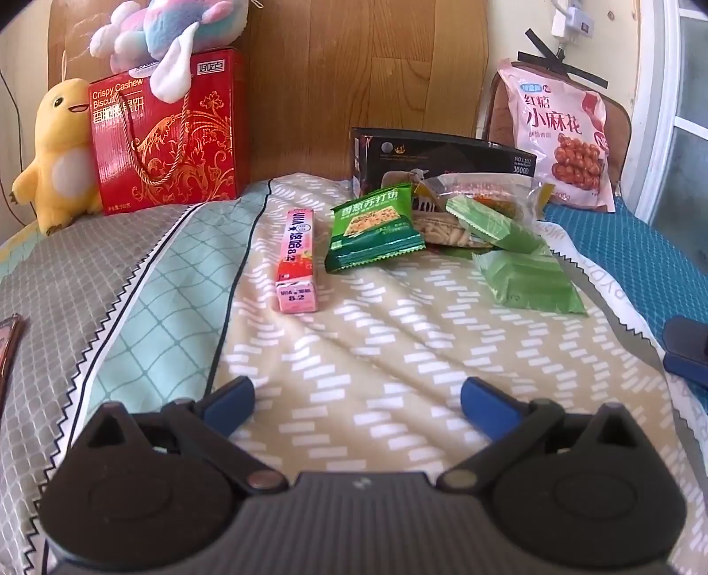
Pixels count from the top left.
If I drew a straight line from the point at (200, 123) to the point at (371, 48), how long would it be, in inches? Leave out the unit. 10.1
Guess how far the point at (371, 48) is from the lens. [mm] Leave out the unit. 364
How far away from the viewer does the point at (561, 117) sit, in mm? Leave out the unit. 370
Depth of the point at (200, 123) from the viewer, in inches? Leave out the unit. 12.3
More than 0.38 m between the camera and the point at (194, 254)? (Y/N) N
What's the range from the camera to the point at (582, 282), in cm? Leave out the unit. 23.2
